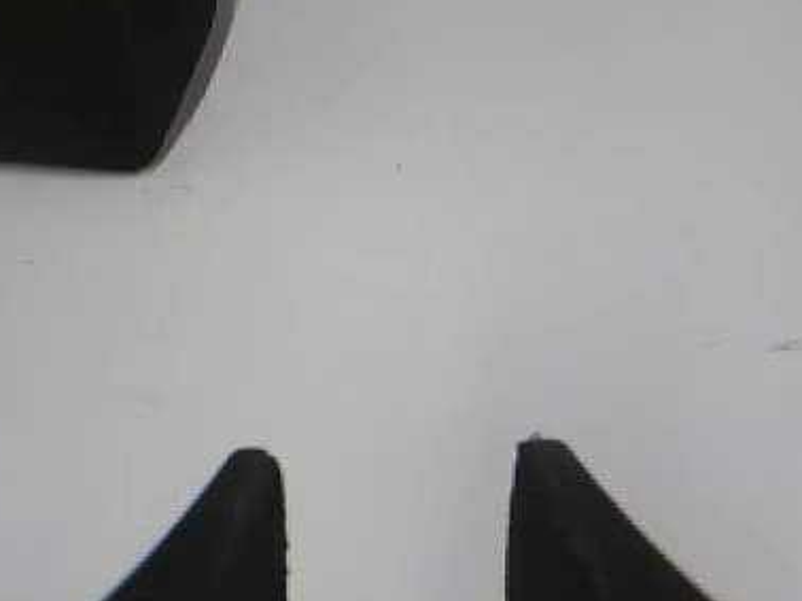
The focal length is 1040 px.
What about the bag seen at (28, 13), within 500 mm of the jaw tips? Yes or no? yes
